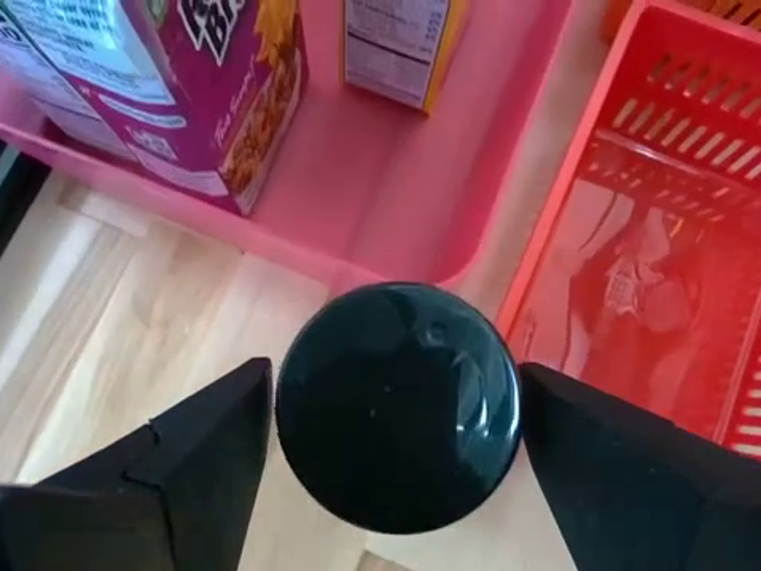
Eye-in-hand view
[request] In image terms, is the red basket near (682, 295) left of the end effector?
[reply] no
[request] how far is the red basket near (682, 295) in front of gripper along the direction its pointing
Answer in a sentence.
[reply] Counting only the direction the gripper points, the red basket near (682, 295) is ahead of the jaw tips by 95 mm.
